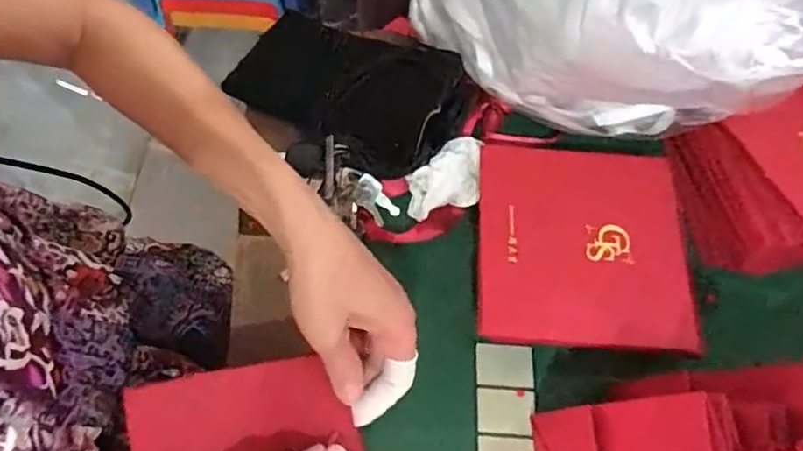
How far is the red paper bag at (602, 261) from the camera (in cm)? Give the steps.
Edges: (476, 249), (686, 249)
Real span ~ 15.4 cm
Span in pixels = 686 - 476 = 210 px
Focal length ~ 580 px
Distance from the camera = focal length * real span / span in pixels = 580 * 15.4 / 210 = 42.5 cm
